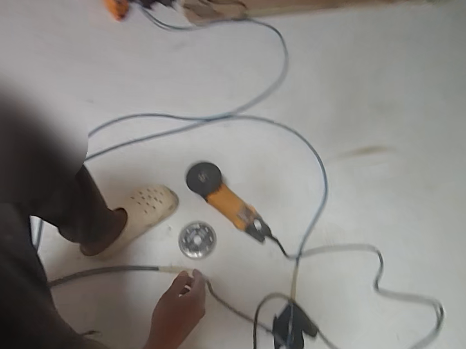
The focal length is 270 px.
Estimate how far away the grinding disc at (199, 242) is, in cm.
71.1
